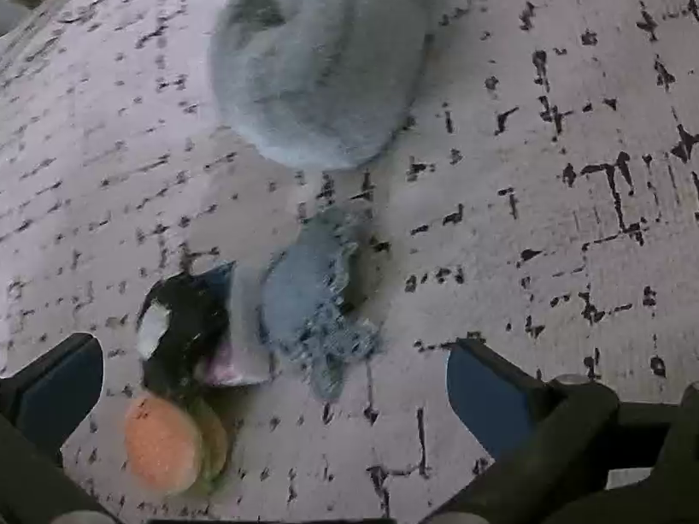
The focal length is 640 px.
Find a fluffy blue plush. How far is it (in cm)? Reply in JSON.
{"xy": [323, 47], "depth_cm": 19.6}
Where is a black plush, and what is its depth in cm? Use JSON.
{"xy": [182, 325], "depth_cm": 24.7}
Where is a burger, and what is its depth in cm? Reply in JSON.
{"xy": [167, 443], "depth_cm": 25.0}
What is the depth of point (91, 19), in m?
0.434
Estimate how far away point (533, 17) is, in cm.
20.1
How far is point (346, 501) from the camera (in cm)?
20.4
